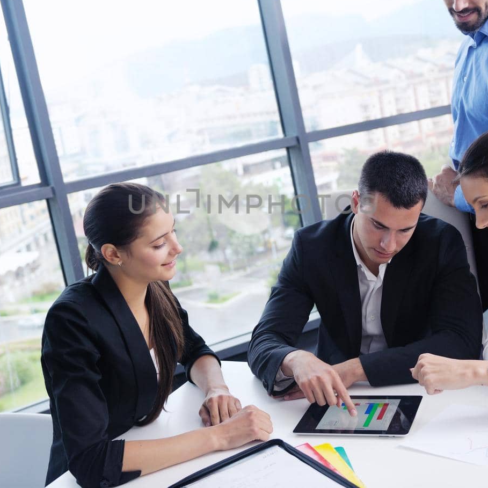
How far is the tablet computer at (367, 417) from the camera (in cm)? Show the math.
Endpoints: (302, 416), (416, 415)
Physical span ≈ 25.9 cm
Apparent span = sqrt((416 - 302)^2 + (416 - 415)^2) = 114 px
Focal length ≈ 650 px
Distance from the camera = focal length * physical span / apparent span = 650 * 25.9 / 114 = 147.7 cm
